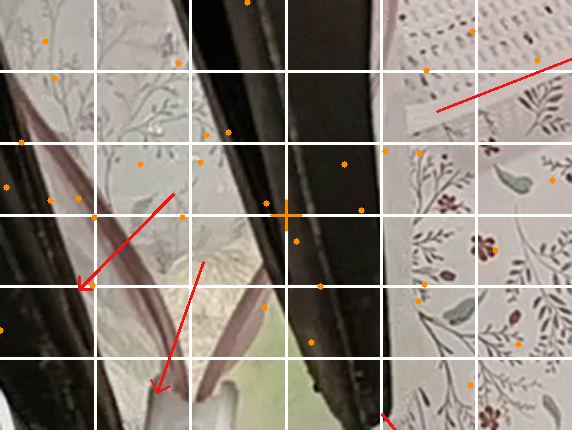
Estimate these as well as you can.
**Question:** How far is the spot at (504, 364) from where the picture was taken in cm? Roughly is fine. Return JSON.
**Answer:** {"estimate_cm": 44}

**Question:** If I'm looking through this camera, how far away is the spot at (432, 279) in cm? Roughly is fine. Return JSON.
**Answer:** {"estimate_cm": 46}

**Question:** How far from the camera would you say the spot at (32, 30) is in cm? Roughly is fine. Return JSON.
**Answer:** {"estimate_cm": 53}

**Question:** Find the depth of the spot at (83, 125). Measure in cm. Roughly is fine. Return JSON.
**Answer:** {"estimate_cm": 50}

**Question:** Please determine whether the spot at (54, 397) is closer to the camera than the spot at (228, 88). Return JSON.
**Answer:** {"estimate": true}

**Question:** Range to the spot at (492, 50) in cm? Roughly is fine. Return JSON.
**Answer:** {"estimate_cm": 51}

